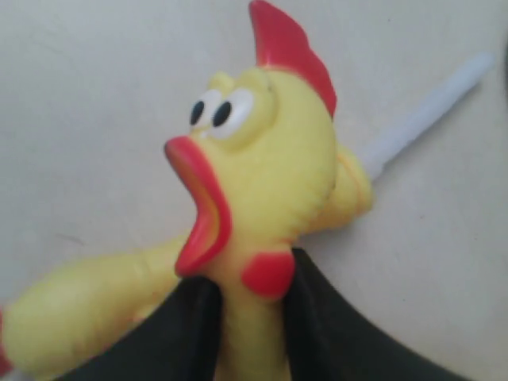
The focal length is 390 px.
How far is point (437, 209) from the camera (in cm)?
20.5
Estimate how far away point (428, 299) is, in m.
0.21
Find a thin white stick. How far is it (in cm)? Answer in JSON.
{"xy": [385, 148], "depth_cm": 19.7}
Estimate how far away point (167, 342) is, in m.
0.07
